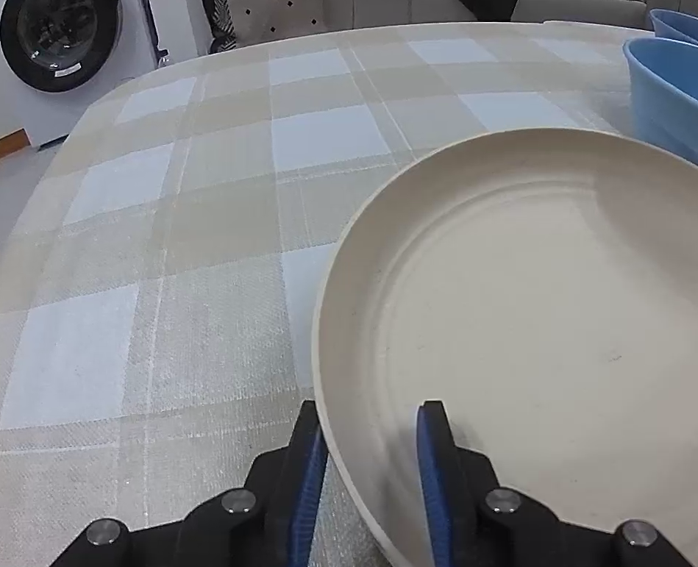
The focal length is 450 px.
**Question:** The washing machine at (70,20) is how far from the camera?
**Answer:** Maybe 155 cm.

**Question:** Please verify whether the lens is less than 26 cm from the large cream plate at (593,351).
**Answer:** yes

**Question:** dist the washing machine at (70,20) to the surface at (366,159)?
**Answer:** About 214 cm.

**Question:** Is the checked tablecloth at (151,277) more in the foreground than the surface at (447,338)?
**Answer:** no

